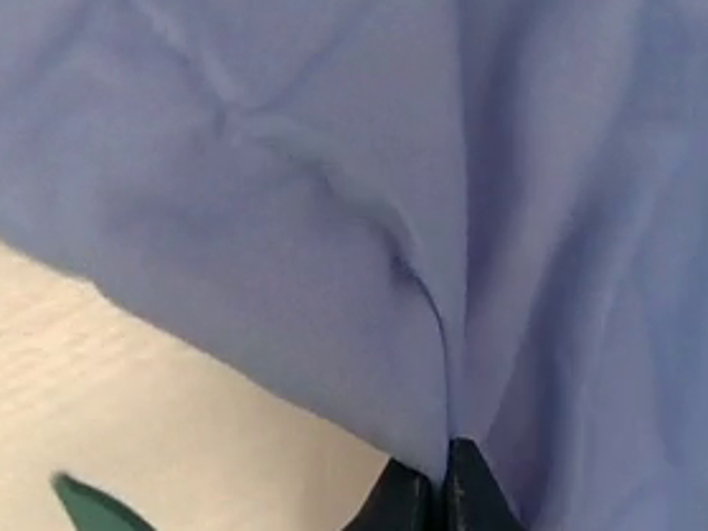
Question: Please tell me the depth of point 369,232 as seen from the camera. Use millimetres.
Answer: 181

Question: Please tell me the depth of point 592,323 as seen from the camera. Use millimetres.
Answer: 181

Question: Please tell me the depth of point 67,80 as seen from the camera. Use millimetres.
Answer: 181

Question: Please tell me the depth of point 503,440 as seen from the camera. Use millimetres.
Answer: 184

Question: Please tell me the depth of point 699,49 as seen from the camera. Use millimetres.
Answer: 178

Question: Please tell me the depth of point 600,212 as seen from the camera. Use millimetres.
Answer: 178

